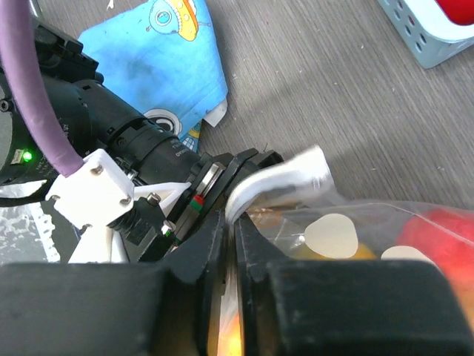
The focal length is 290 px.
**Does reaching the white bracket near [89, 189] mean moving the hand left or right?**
Left, I think.

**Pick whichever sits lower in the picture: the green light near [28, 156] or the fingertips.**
The fingertips are lower in the picture.

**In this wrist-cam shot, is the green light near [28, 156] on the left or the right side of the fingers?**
Left for the green light near [28, 156].

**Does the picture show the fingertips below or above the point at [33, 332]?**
In the picture, the fingertips are above the point at [33, 332].

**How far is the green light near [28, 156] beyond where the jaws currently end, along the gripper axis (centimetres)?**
Roughly 0.5 centimetres.

